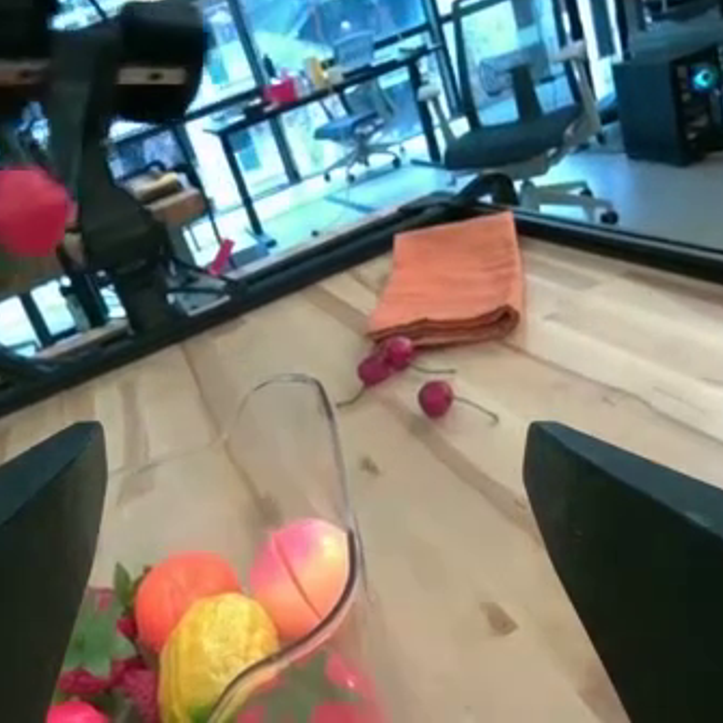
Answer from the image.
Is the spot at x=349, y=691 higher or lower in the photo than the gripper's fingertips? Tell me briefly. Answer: In the photo, the spot at x=349, y=691 appears lower than the gripper's fingertips.
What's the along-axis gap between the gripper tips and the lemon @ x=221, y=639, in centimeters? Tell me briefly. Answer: The gripper's remaining advance to be level with the lemon @ x=221, y=639 is 11.6 cm.
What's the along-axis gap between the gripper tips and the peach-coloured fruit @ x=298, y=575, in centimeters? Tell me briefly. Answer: The gripper's remaining advance to be level with the peach-coloured fruit @ x=298, y=575 is 14.5 cm.
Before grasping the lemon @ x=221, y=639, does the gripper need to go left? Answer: Yep
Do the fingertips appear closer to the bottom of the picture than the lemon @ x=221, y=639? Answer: Nope.
